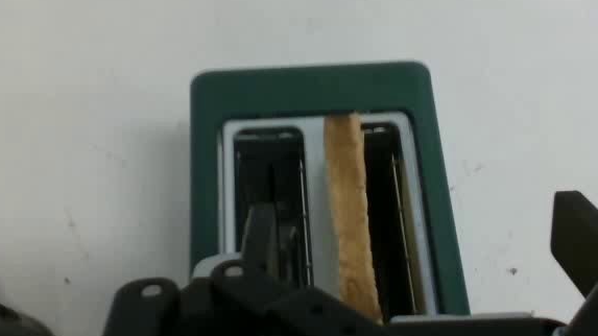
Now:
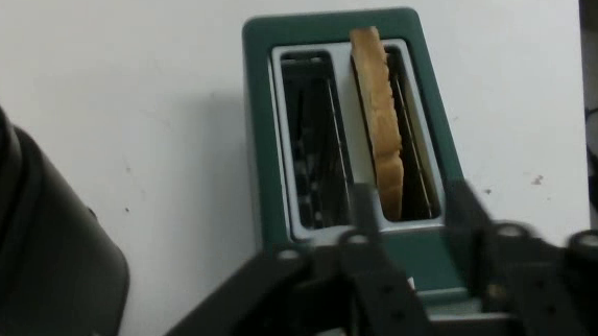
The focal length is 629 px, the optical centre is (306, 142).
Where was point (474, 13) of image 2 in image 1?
[513, 22]
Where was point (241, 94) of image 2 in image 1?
hidden
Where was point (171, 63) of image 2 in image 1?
[134, 83]
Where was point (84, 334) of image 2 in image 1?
out of view
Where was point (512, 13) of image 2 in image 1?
[562, 23]
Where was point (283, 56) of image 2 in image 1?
[239, 132]
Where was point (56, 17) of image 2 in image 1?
[2, 19]
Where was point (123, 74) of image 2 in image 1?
[75, 97]
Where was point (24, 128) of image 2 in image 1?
out of view
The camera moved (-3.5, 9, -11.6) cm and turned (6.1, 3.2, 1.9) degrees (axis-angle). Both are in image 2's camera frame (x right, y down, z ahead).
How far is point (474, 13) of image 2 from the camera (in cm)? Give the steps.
In image 1: (513, 22)
Lens distortion: small
With the camera's turn undone = (513, 22) rotated by (-6.1, -3.2, -1.9) degrees = (469, 86)
Parallax in y = 86 - 13 = 73 px
Pixels from centre = 86 - 142 = -56 px
Depth = (focal length * move down - pixels from centre * move ahead) / parallax = (629 * 9 - (-56) * (-11.6)) / 73 = (5661 - 649.6) / 73 = 5011.4 / 73 = 68.6 cm
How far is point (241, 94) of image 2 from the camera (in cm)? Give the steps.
In image 1: hidden, so can't triangulate
Depth: about 60.8 cm
